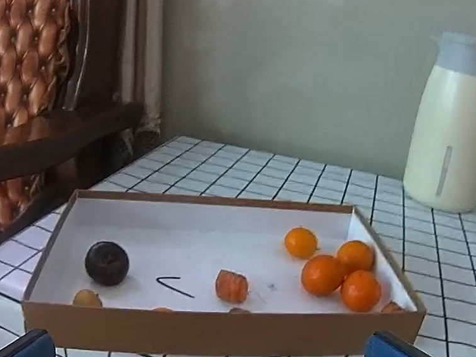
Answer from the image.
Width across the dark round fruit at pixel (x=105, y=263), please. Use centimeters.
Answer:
4.4
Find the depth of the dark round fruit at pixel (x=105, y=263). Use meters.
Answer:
0.438
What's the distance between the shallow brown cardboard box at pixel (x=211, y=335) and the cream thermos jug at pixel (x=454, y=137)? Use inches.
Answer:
19.7
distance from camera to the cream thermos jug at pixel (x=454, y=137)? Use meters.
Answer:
0.633
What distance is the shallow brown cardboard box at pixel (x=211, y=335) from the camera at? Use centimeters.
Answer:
36.6
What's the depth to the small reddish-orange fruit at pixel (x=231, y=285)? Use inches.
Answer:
16.9
